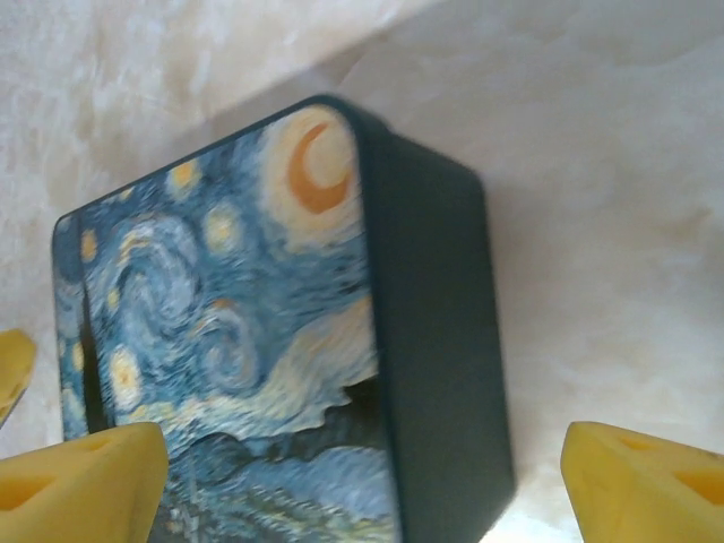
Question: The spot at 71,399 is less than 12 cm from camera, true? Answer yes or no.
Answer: no

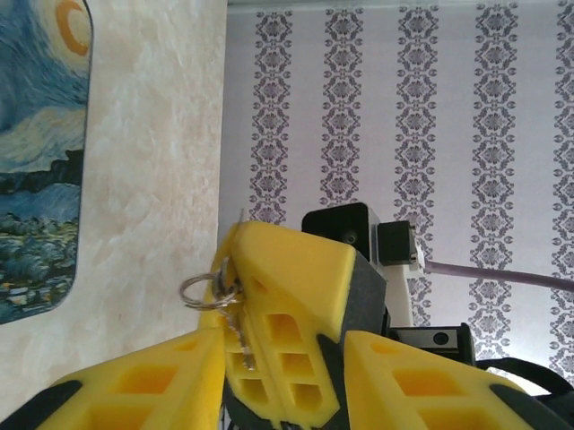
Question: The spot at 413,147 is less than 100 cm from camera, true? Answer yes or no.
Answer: yes

